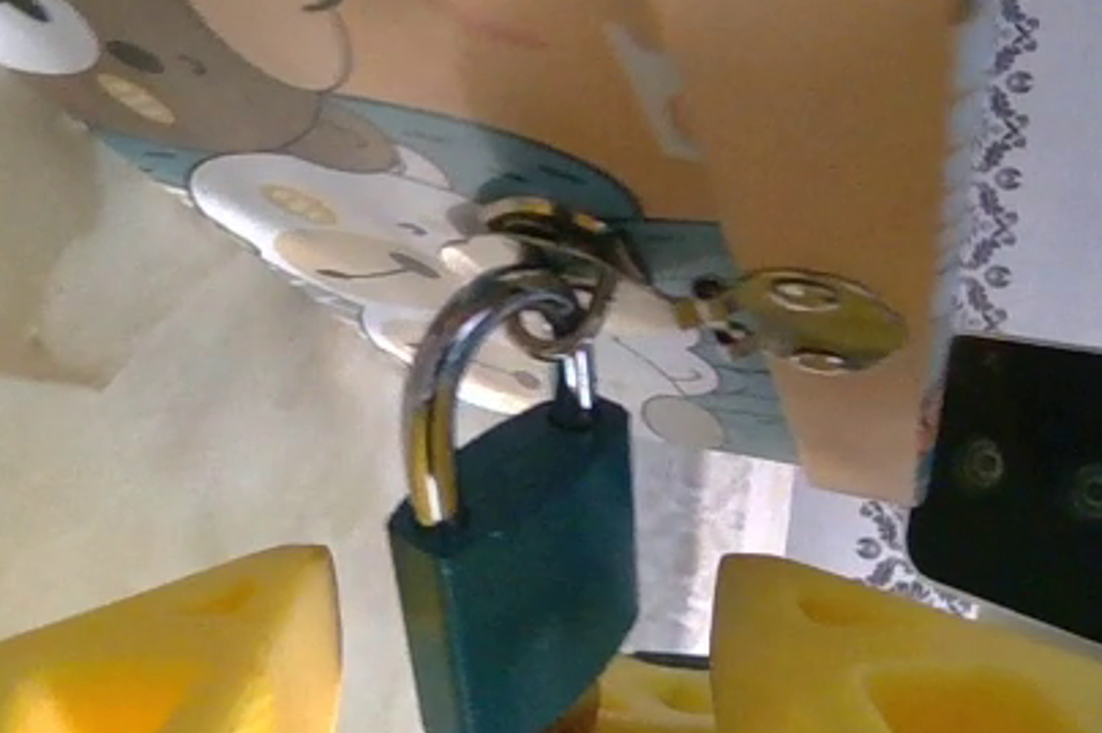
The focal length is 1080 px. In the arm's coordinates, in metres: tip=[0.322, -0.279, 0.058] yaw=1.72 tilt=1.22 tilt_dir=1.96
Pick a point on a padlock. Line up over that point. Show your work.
Padlock: at (514, 543)
Going straight down, the gripper lands at: (525, 604)
Gap right in the picture ≈ -0.003 m
Gap up in the picture ≈ 0.008 m
Picture right, in the arm's axes = (cos(yaw), sin(yaw)) = (cos(1.72), sin(1.72)) = (-0.149, 0.989)
Picture up, in the arm's axes = (-sin(yaw), cos(yaw)) = (-0.989, -0.149)
Move = gap right × picture right + gap up × picture up = -0.003 × (-0.149, 0.989) + 0.008 × (-0.989, -0.149) = (-0.007, -0.004) m
Target = tip + move = (0.322, -0.279) + (-0.007, -0.004) = (0.315, -0.283) m
Length of the move = √((-0.007)² + (-0.004)²) = 0.008 m
Lined up already (within 0.02 m)? 0.008 < 0.02, so yes
